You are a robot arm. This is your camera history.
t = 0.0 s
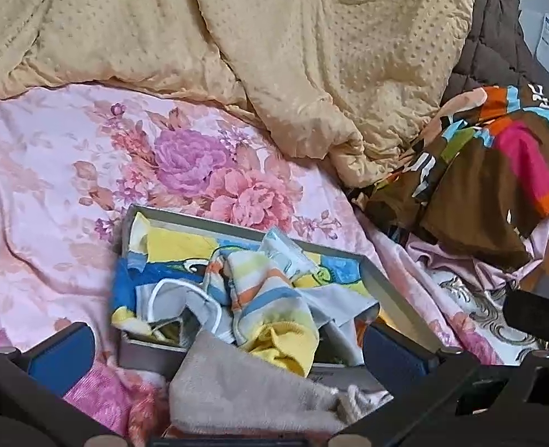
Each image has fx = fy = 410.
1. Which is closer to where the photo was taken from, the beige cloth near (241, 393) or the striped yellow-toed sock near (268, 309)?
beige cloth
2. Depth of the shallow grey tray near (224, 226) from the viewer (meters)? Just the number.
0.543
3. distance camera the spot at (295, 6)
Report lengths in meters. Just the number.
0.896
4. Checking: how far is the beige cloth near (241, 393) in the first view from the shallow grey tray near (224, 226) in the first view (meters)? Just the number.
0.321
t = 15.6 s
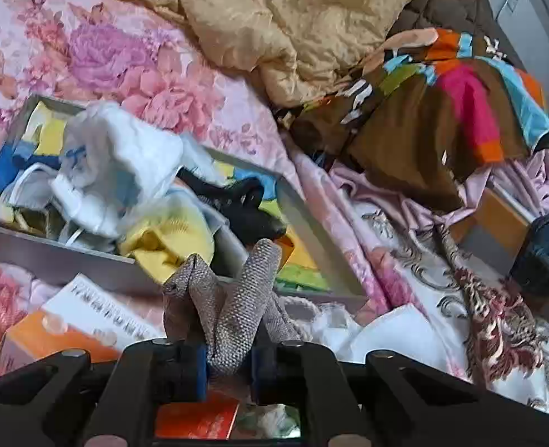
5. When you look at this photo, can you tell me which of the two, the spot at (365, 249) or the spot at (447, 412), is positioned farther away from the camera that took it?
spot at (365, 249)
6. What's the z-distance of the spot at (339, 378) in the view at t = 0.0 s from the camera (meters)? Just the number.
0.355
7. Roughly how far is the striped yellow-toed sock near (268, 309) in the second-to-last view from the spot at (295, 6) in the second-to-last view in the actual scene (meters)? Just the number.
0.803
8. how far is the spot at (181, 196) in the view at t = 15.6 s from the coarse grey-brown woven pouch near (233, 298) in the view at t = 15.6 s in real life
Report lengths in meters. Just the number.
0.200
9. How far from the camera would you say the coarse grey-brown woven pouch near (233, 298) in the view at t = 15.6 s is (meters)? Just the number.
0.128
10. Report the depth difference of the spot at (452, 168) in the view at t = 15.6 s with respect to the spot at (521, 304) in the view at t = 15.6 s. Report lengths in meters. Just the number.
0.151
